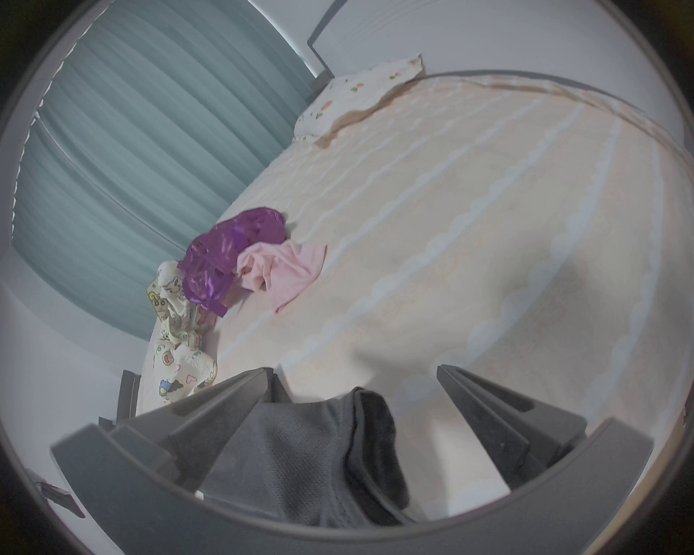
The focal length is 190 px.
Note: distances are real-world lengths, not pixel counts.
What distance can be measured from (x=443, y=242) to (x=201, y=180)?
1.627m

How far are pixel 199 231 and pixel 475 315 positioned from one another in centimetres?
179.8

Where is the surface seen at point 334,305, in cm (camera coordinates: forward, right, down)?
(17.3, -1.1, 2.5)

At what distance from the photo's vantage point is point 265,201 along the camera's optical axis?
0.496 m

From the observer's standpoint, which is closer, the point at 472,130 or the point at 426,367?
the point at 426,367

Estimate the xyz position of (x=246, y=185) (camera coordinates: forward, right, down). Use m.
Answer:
(1.245, -0.771, -0.709)

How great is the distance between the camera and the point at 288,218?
1.077ft

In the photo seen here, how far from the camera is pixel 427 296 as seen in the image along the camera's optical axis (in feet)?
0.426

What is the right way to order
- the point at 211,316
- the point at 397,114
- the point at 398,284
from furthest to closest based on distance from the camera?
the point at 397,114, the point at 211,316, the point at 398,284

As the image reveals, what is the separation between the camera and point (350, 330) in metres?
0.151

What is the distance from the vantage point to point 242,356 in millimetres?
214

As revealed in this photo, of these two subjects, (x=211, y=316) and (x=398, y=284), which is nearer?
(x=398, y=284)

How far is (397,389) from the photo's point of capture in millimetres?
109

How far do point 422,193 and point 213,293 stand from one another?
30.4cm

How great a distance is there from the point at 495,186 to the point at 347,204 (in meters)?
0.177

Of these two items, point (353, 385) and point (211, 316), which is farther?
point (211, 316)

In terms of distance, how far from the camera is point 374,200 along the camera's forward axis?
0.719ft

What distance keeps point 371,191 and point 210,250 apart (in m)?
0.242

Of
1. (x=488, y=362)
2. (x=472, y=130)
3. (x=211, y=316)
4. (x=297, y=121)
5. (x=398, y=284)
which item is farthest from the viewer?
(x=297, y=121)

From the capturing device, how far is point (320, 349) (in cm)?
15.7

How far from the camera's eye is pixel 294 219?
0.313 meters

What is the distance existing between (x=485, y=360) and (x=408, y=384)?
0.050 metres

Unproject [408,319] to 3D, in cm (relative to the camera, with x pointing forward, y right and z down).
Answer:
(12.9, 4.4, 2.9)
